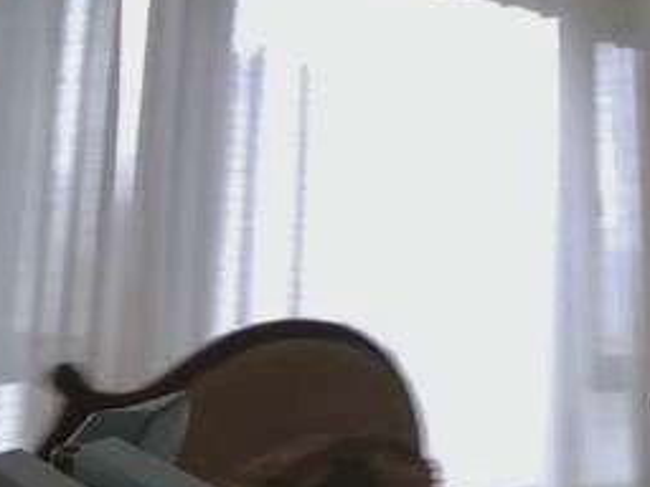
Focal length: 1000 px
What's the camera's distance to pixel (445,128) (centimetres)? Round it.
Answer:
304 cm
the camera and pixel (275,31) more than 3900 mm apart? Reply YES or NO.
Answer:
NO
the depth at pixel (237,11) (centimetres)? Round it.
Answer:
273 cm
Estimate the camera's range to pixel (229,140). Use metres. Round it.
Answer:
2.70 m
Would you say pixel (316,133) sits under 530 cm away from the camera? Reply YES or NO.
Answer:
YES
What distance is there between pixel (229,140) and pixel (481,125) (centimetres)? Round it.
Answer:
85 cm
